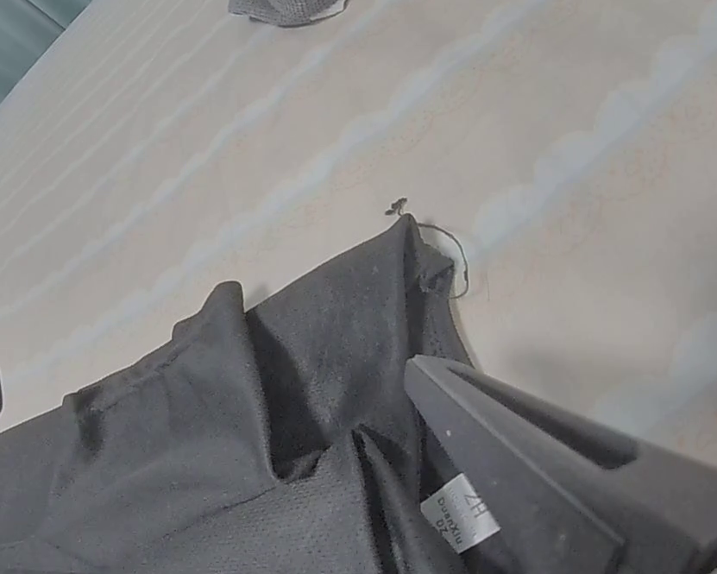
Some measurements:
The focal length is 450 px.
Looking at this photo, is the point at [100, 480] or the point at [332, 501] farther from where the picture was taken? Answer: the point at [100, 480]
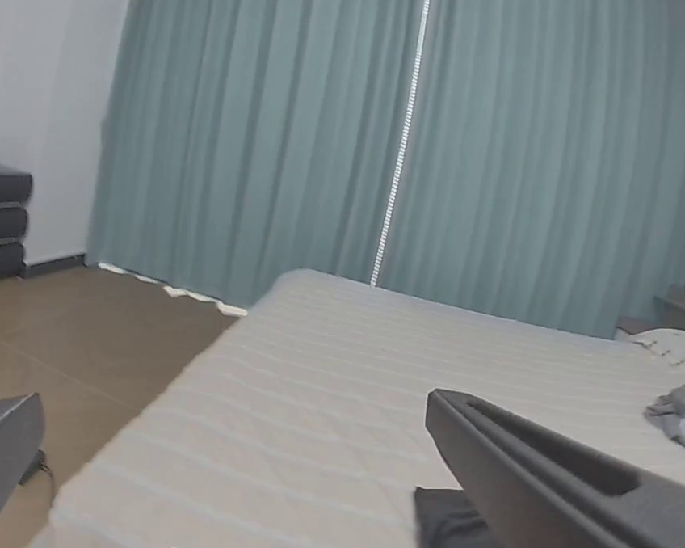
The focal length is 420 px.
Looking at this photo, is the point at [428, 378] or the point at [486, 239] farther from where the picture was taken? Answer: the point at [486, 239]
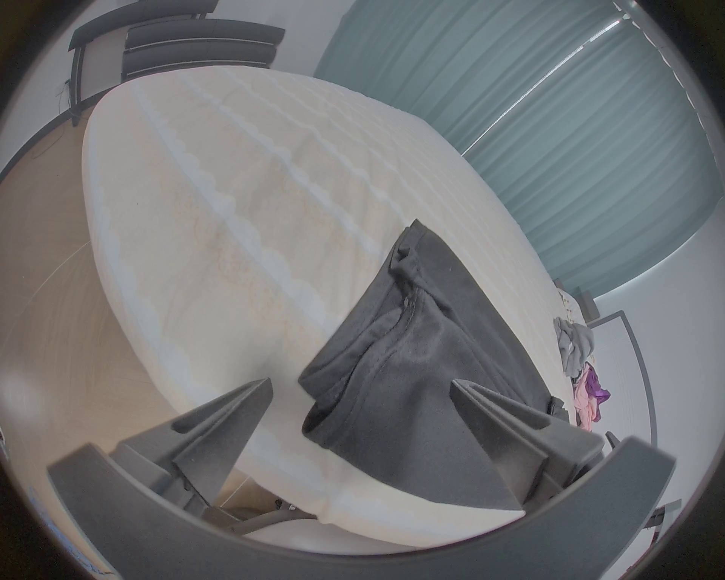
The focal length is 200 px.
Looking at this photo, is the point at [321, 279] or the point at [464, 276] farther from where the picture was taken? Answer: the point at [464, 276]
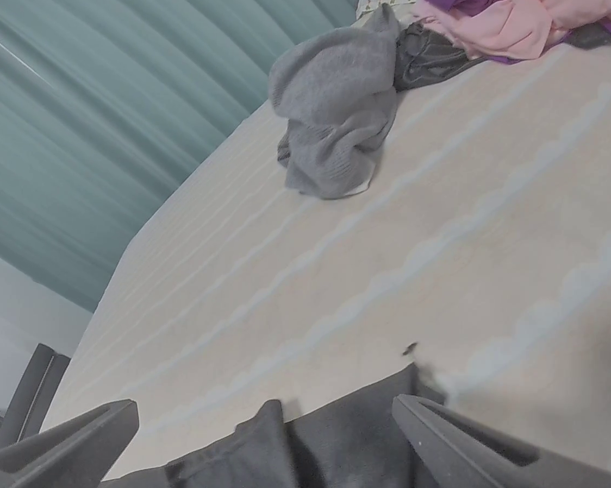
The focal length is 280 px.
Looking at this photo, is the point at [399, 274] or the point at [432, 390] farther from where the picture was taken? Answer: the point at [399, 274]
